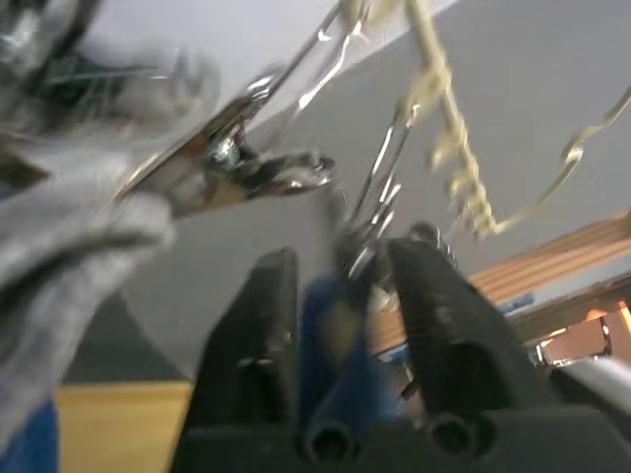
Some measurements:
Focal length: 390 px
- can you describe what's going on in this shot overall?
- it's a tilted, blurry view past two dark gripper fingers, with something blue between them. shiny metal clips hang nearby, with grey fabric on the left and a coiled yellowish cord up top. behind them is a plain grey surface and some wood-coloured trim.
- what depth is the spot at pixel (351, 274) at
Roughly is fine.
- 101 mm
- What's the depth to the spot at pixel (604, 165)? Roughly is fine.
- 520 mm
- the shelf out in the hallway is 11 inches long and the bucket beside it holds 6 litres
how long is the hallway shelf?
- 11 inches
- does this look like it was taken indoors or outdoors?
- indoors
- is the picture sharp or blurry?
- pretty blurry, especially up close
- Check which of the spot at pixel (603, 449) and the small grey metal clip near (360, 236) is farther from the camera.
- The small grey metal clip near (360, 236)
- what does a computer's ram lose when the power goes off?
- the data stored in it
